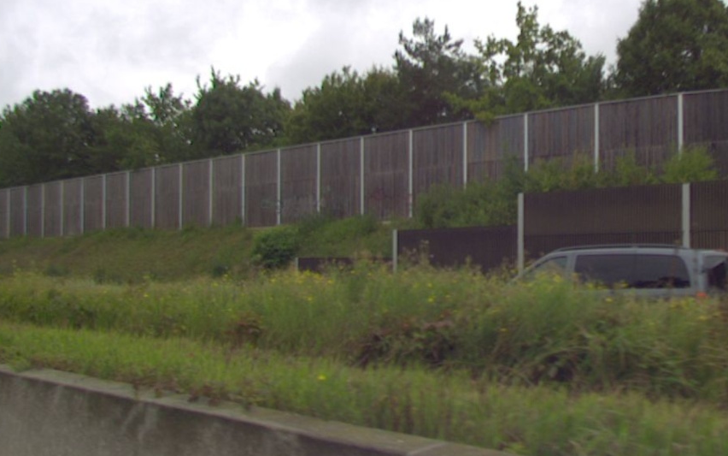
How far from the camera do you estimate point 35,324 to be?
8.54m

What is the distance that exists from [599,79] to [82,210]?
49.9 meters

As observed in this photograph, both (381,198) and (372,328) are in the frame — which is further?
(381,198)

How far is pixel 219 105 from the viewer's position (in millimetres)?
63266

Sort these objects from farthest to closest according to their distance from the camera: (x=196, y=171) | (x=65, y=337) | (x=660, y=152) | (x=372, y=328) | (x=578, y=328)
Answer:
(x=196, y=171) > (x=660, y=152) > (x=65, y=337) > (x=372, y=328) > (x=578, y=328)

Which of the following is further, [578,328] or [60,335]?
[60,335]

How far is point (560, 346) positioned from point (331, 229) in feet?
148

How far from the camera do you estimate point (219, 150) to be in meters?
64.7

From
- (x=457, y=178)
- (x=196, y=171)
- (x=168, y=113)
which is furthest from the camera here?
(x=168, y=113)

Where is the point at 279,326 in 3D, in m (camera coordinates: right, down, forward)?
(-0.60, 0.70, 6.34)

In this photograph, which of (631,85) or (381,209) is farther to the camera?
(381,209)

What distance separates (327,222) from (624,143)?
64.8 feet

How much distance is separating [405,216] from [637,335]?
43.4 meters

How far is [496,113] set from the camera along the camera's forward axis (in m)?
43.5

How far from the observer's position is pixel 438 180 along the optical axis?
149ft

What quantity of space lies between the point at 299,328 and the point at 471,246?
23.9 metres

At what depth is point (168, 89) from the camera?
74.8 metres

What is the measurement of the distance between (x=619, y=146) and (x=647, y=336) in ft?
115

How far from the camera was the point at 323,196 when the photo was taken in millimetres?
52569

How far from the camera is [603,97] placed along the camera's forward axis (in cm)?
4201

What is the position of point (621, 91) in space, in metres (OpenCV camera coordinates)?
(12.04, -6.22, 38.88)

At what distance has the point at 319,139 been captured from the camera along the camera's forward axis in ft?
175

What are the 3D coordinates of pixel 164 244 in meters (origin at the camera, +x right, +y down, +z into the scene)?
(-13.88, 1.12, 62.43)
